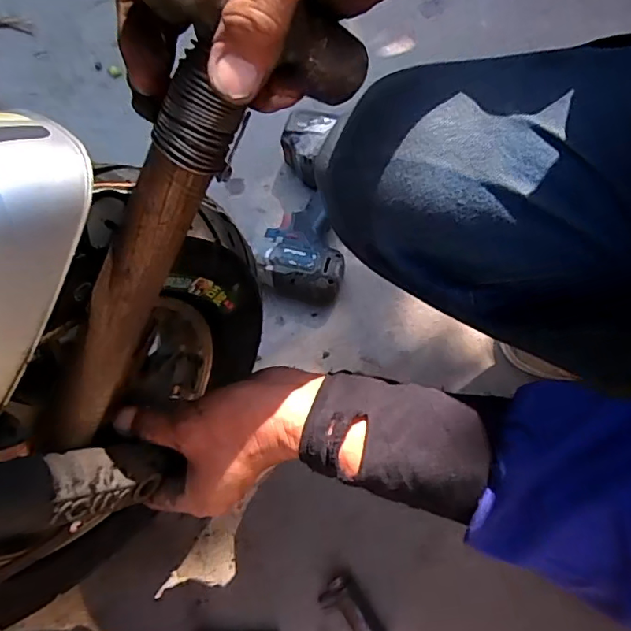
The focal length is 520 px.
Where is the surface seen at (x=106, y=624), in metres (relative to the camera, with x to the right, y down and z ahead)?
(-0.200, 0.295, 0.523)

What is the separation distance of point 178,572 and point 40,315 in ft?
1.30

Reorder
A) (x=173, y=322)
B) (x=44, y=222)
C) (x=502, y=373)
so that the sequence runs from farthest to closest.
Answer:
1. (x=502, y=373)
2. (x=173, y=322)
3. (x=44, y=222)

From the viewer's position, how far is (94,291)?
27.9 cm

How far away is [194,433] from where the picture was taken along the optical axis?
0.34m

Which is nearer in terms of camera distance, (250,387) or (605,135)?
(605,135)

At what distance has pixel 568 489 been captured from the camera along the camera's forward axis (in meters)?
0.27

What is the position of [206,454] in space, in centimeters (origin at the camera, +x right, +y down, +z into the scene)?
(-6.8, 8.7, 33.6)

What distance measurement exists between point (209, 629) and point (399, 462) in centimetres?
34.5

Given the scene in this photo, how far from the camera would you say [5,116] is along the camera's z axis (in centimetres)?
25.0

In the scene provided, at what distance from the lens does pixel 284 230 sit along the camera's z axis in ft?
2.10

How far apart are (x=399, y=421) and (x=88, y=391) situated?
179mm

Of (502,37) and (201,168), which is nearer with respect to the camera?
(201,168)

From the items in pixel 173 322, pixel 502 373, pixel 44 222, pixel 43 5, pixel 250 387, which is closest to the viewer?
pixel 44 222

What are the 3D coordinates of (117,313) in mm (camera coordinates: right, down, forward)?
(-102, -1, 273)

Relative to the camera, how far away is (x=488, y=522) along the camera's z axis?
0.907 ft

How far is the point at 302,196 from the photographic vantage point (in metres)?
0.71

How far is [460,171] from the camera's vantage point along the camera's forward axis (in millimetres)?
275

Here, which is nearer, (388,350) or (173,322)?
(173,322)

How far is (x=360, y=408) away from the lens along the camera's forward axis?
12.57 inches

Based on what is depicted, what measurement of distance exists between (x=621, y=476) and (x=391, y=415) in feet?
0.40

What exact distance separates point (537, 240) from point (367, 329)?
354mm

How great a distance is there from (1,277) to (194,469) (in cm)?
17.0
